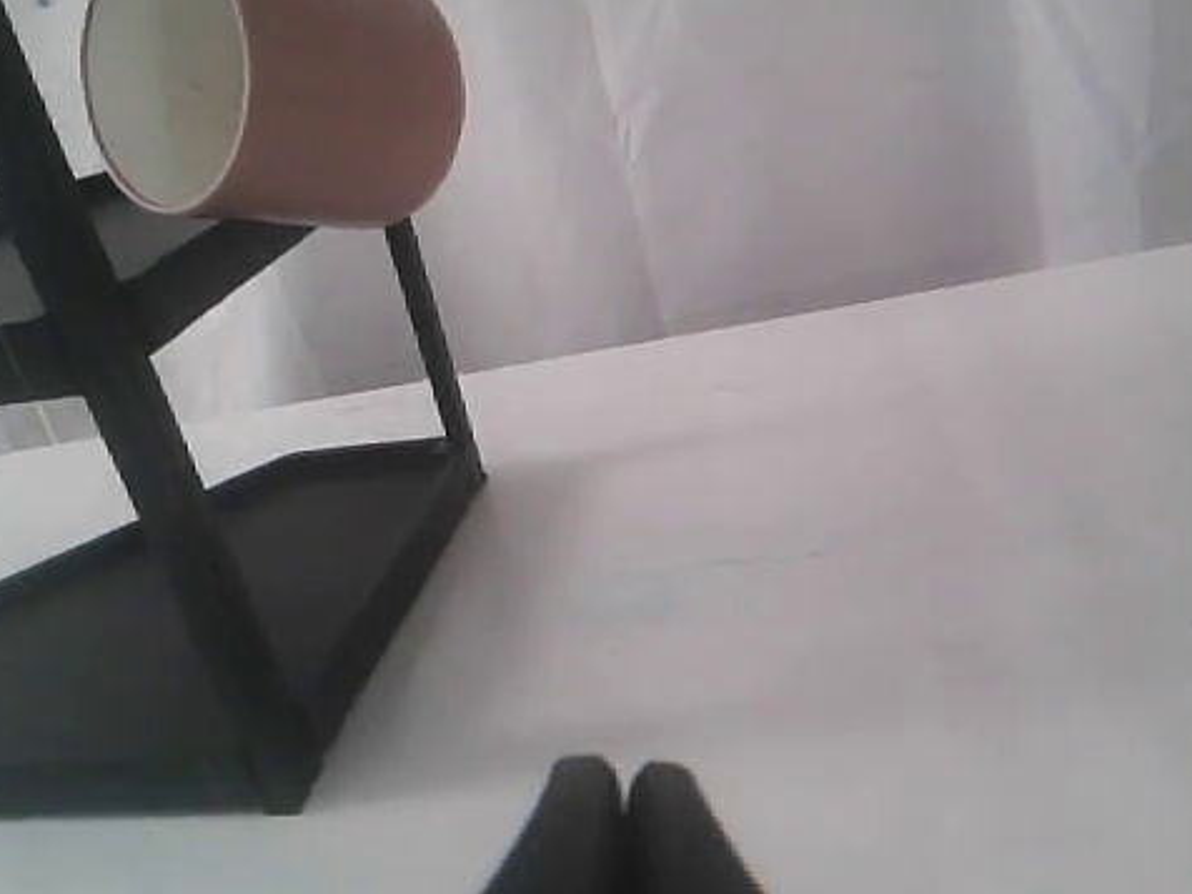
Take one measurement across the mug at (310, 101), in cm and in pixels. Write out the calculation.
True size: about 11.6 cm
Edge pixels: (86, 101), (464, 101)
Size in the image = 464 - 86 = 378 px
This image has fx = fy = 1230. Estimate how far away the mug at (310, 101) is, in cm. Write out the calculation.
Depth = focal length * true size / size in the image = 1230 * 11.6 / 378 = 37.7 cm
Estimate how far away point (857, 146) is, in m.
0.787
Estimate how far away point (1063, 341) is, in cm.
62.5
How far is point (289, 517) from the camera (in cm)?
61.9
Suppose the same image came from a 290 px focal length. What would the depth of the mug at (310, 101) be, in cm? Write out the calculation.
Depth = focal length * true size / size in the image = 290 * 11.6 / 378 = 8.9 cm
